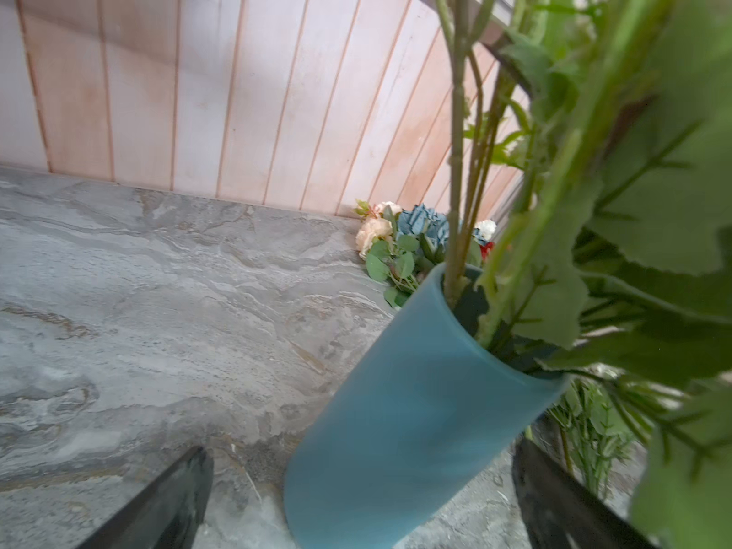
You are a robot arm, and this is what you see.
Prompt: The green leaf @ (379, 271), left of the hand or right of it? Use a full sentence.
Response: To bring the tool in line with the green leaf @ (379, 271), nudge it right.

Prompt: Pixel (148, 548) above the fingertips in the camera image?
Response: No.

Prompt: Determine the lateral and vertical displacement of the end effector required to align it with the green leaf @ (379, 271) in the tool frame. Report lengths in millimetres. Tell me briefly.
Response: It's 37 mm right and 122 mm down.

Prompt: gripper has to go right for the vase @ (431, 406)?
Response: Yes.

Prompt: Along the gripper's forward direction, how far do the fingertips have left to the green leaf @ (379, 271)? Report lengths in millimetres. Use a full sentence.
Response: The approach-axis offset between the TCP and the green leaf @ (379, 271) is 395 mm.

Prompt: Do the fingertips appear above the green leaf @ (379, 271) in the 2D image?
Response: No.

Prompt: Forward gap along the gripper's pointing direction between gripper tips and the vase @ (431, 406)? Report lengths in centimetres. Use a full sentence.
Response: Measured along the approach axis, the fingertips are short of the vase @ (431, 406) by 3 cm.

